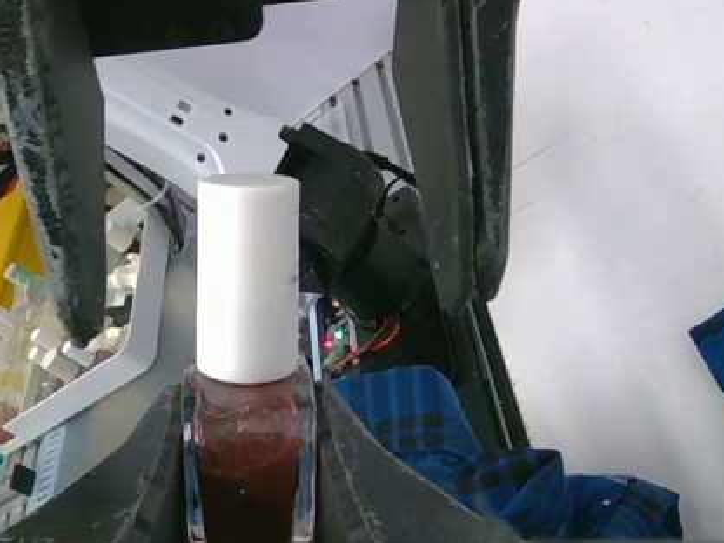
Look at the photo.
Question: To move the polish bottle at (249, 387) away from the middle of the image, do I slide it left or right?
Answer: left

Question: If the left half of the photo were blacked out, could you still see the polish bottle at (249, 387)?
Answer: no

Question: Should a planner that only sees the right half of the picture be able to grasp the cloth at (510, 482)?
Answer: yes

